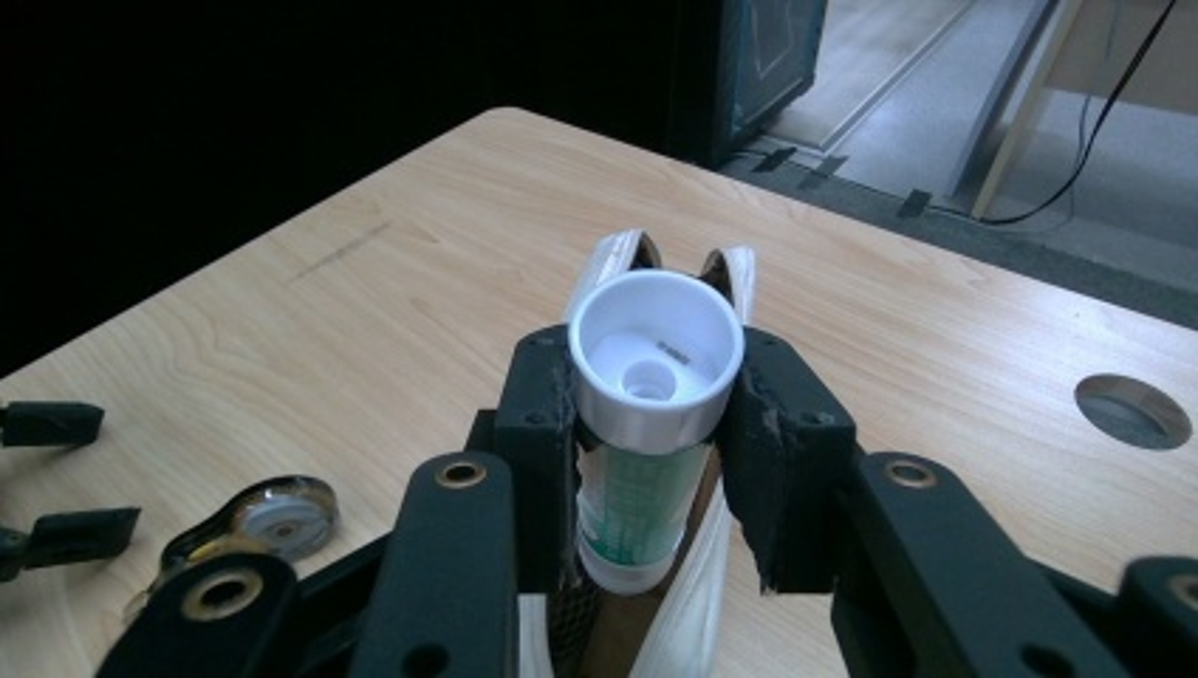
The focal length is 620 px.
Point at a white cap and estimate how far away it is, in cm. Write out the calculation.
Position in the image: (654, 323)
Endpoints: (655, 272), (655, 453)
Size in pixels = 453 - 272 = 181 px
Real size ≈ 2.9 cm
Distance from the camera = focal length × real size / size in pixels = 620 × 2.9 / 181 = 9.9 cm
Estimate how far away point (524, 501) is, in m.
0.08
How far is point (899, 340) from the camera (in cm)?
36.3
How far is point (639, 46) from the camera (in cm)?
129.0
